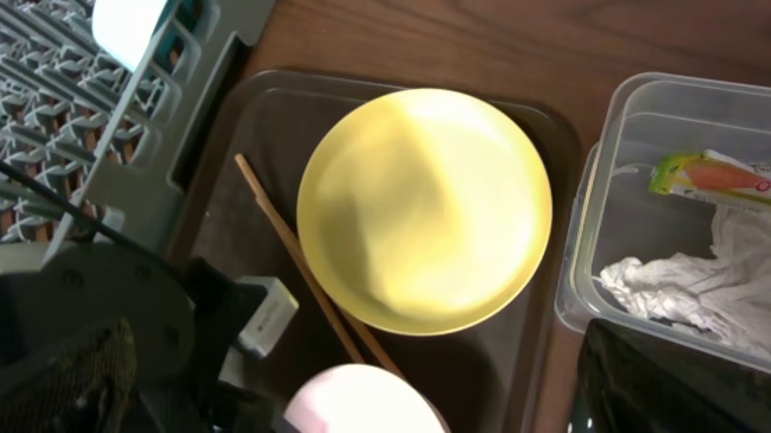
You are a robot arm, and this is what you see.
Along where the gripper points, the separation between its tips and the green-yellow wrapper near (x=731, y=184) is 18.2 cm.
The along-axis distance from the fingertips to the plate near (x=425, y=208) works out to 24.1 cm.
The approach depth from the fingertips to the chopsticks near (x=306, y=277) is about 22.3 cm.
To center on the chopsticks near (x=306, y=277), the arm must translate left.
